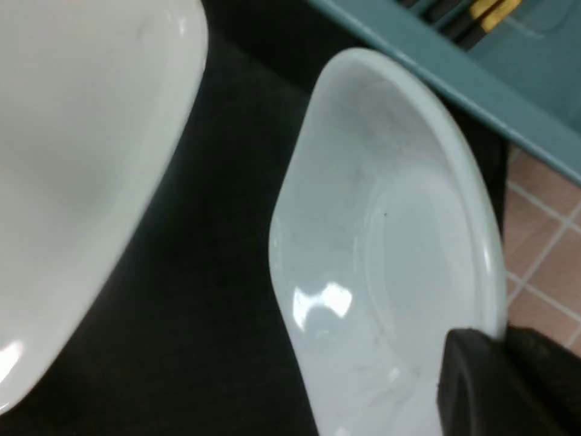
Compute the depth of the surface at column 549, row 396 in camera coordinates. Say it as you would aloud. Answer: nine centimetres
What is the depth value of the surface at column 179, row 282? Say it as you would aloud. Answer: twenty-seven centimetres
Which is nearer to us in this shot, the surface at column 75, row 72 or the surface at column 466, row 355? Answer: the surface at column 466, row 355
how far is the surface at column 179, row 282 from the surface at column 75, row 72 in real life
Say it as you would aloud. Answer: eleven centimetres
